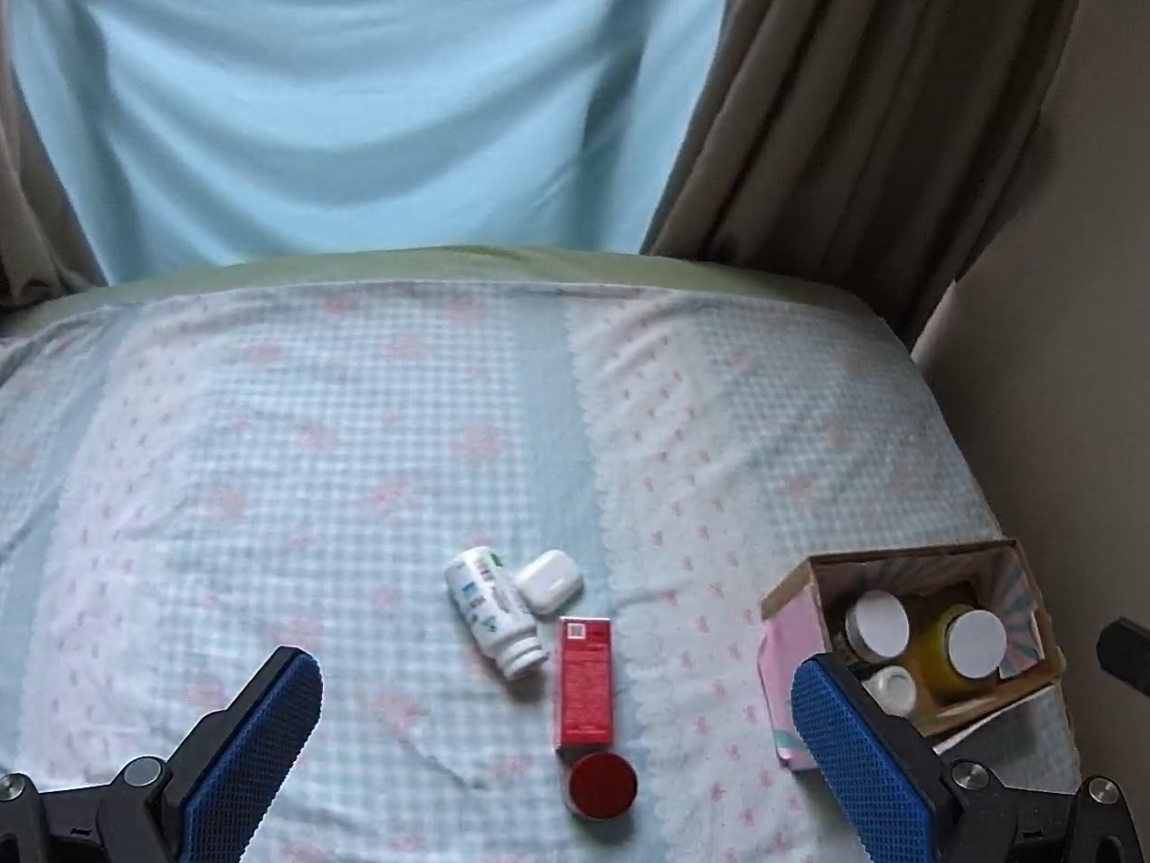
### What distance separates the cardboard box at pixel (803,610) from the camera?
42.6 centimetres

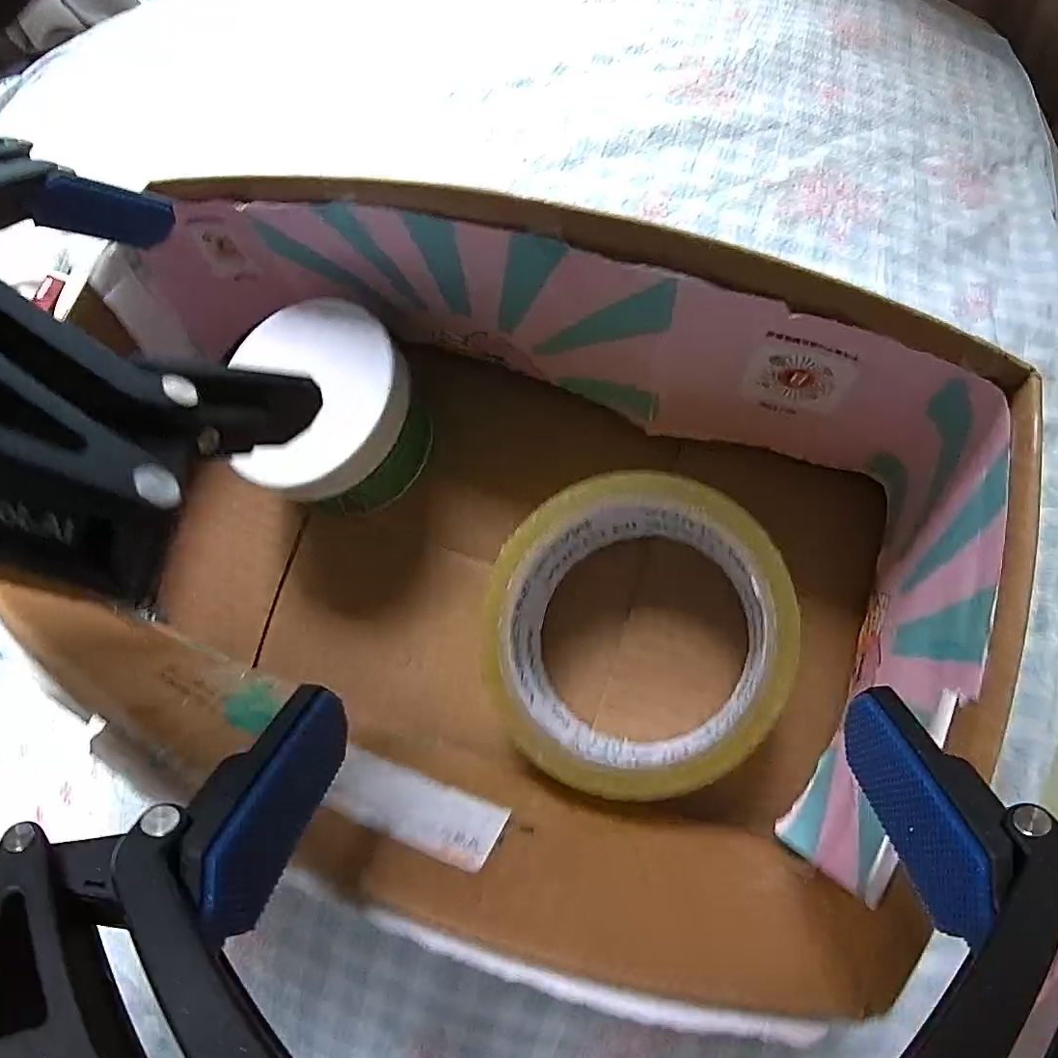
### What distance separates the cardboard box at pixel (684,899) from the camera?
13.2 centimetres

